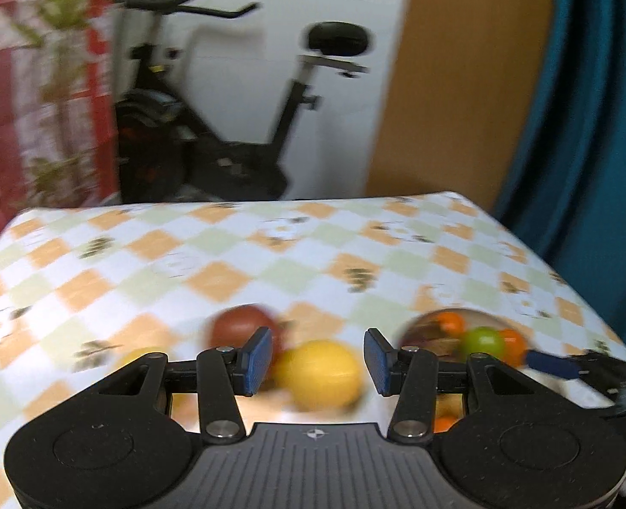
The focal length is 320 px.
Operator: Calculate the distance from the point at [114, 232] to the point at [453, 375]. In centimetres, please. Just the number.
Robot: 39.8
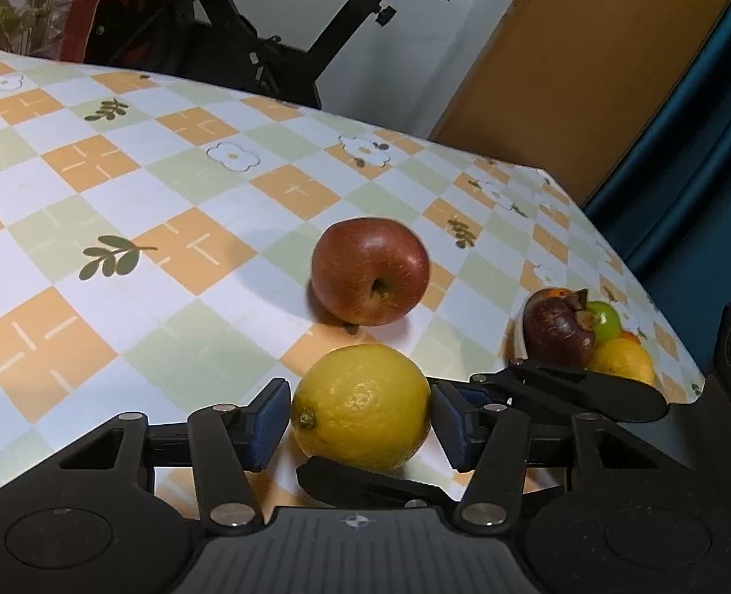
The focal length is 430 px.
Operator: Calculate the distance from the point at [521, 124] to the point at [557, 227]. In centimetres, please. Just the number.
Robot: 23.2
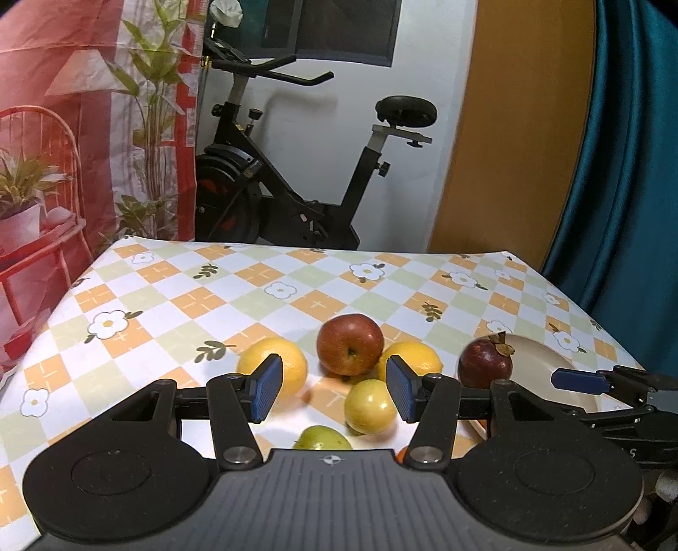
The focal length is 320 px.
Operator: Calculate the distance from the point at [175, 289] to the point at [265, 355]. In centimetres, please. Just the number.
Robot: 20.7
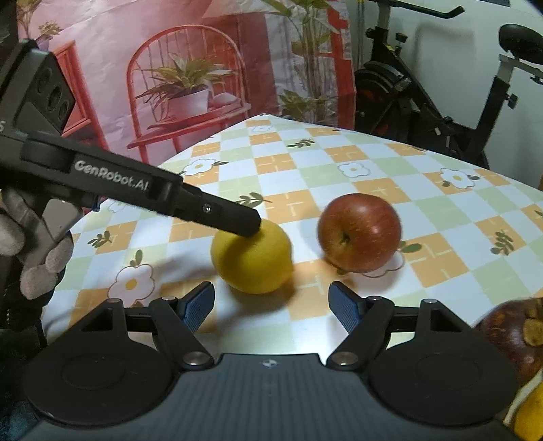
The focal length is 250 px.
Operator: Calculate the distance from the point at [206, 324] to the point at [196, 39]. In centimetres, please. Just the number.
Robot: 83.3
